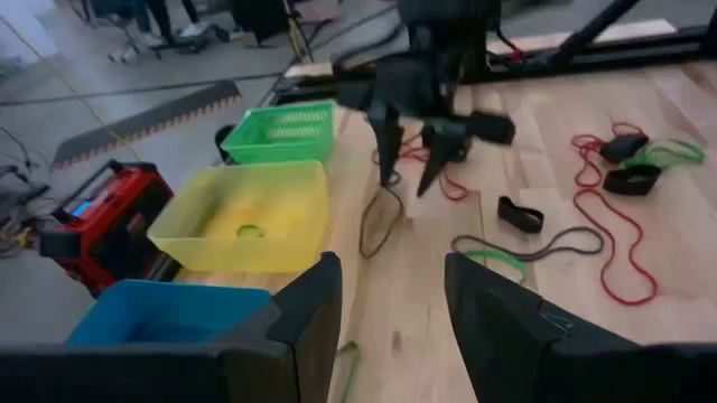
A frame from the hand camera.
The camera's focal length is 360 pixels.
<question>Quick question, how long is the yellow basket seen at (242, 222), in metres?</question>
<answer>0.200</answer>
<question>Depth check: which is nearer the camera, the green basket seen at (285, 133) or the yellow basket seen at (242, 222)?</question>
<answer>yellow basket</answer>
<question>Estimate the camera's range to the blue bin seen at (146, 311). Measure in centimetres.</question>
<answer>37.3</answer>
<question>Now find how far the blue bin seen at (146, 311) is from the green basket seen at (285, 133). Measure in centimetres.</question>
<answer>34.4</answer>
